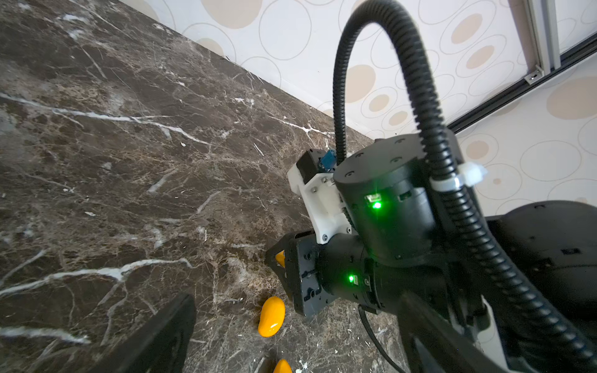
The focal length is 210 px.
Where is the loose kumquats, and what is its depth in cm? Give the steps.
Location: (272, 316)
Edges: (260, 315), (284, 319)
Size in pixels = √((284 - 260)² + (319 - 315)²) = 24 px
Physical size ≈ 2.7 cm
Distance = focal length · physical size / size in pixels = 210 · 2.7 / 24 = 23.6 cm
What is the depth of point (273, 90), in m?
0.470
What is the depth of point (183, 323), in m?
0.085
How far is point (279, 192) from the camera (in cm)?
34.9
